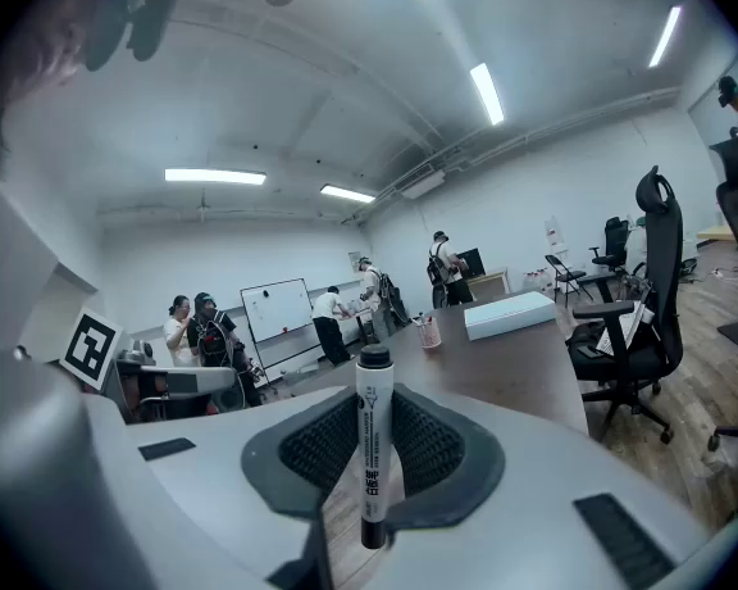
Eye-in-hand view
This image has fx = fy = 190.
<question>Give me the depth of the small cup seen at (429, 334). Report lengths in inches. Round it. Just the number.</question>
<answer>28</answer>
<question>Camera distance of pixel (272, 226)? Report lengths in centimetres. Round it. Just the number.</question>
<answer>359</answer>
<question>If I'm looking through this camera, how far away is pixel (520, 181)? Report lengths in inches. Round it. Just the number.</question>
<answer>103</answer>
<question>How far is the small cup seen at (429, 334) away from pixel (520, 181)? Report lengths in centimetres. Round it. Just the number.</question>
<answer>385</answer>
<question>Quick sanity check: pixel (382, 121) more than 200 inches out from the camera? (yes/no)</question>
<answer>no</answer>
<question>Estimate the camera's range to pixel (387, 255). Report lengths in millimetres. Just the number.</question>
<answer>5129</answer>
